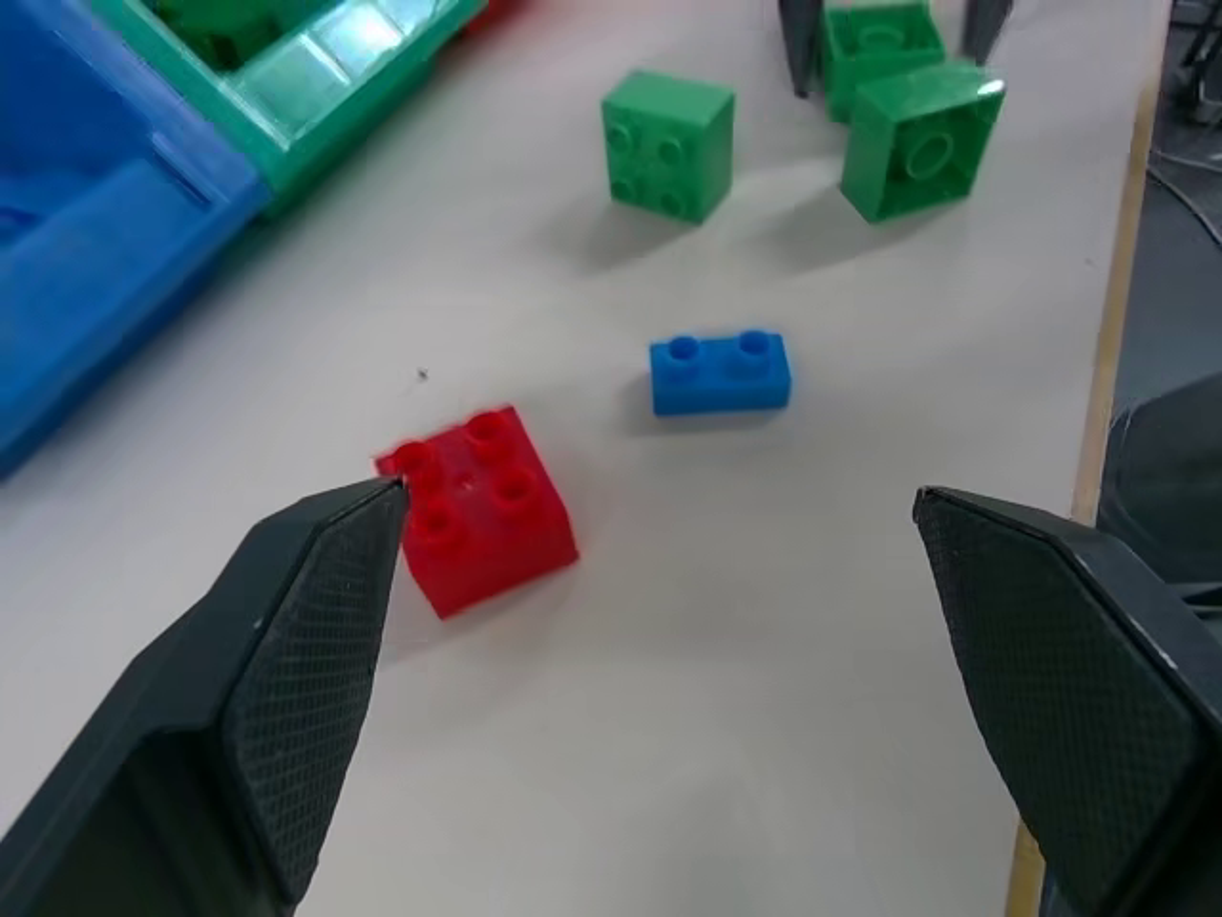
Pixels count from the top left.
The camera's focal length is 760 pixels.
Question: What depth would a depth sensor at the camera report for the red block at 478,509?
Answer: It's about 0.147 m away.

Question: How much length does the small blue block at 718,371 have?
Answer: Looks like 0.031 m.

